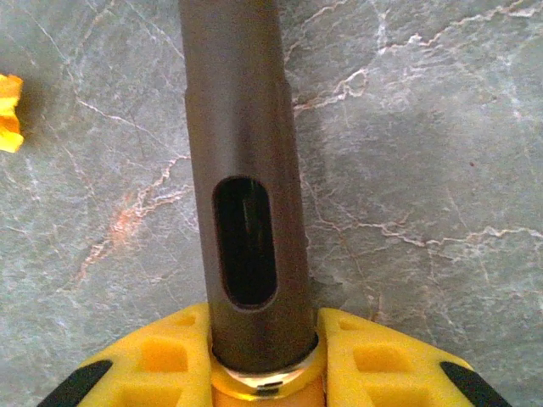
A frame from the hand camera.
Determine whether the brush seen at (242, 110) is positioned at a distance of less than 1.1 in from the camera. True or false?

false

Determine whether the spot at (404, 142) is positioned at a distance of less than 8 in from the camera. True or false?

true

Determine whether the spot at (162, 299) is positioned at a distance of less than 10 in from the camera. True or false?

true

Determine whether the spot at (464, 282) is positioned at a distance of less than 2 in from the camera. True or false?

false

